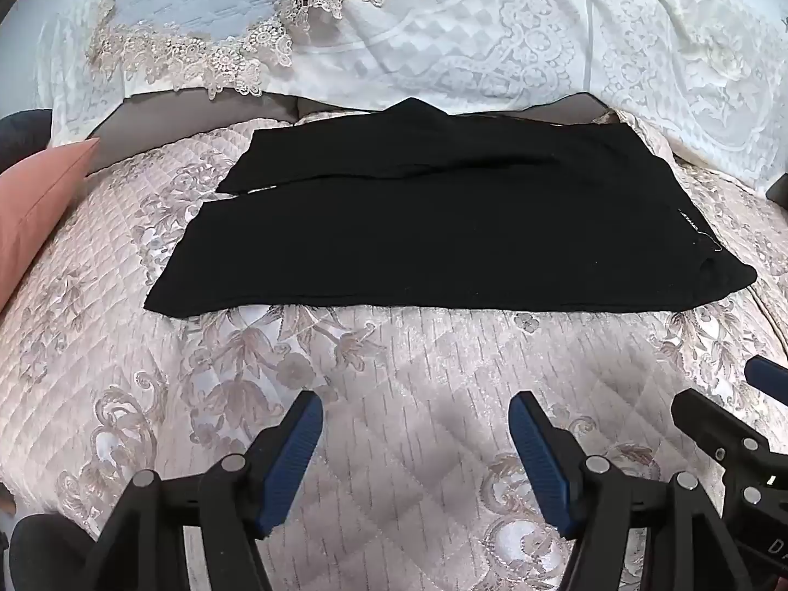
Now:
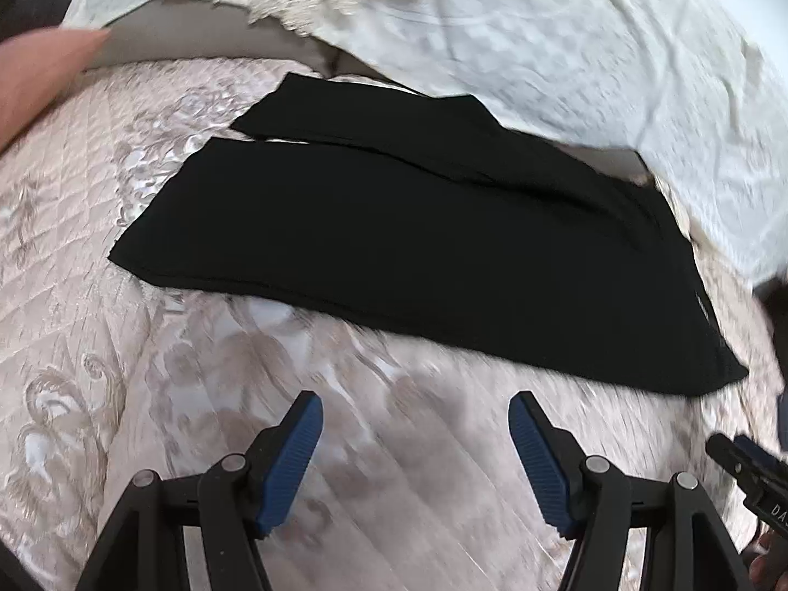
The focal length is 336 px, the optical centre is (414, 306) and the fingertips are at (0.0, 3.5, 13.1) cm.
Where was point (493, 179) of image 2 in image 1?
[429, 165]
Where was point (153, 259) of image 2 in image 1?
[178, 300]
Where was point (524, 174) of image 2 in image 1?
[458, 152]
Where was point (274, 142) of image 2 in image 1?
[253, 192]
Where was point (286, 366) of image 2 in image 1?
[271, 346]
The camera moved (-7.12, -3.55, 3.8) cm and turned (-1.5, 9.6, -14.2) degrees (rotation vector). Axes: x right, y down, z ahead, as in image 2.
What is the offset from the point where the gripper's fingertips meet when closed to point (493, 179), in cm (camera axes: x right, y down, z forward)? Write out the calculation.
Match in image 1: (429, 165)
Lens distortion: small
With the camera's turn undone = (429, 165) rotated by (1.5, -9.6, 14.2) degrees = (409, 156)
Disparity in x = 409 - 493 = -84 px
Pixels from centre = 409 - 414 = -5 px
Depth = (focal length · move right - pixels from centre · move ahead) / disparity = (336 · (-7.12) - (-5) · 3.8) / (-84) = (-2392.32 - (-19)) / (-84) = -2373.32 / (-84) = 28.3 cm
Right of the camera ≈ 7.1 cm
Down from the camera ≈ -11.5 cm
From the fingertips = (right, down, depth) - fingertips = (7.1, -11.5, 28.3) - (0.0, 3.5, 13.1) = (7.1, -15.0, 15.2) cm
Would the fingertips close on that exact spot? no
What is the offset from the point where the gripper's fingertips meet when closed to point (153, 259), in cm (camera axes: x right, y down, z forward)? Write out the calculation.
Match in image 1: (178, 300)
Lens distortion: too large to triangulate
Depth ≈ 15.2 cm
Right of the camera ≈ -15.4 cm
Down from the camera ≈ -2.8 cm
From the fingertips = (right, down, depth) - fingertips = (-15.4, -2.8, 15.2) - (0.0, 3.5, 13.1) = (-15.4, -6.3, 2.1) cm
Would the fingertips close on that exact spot? no
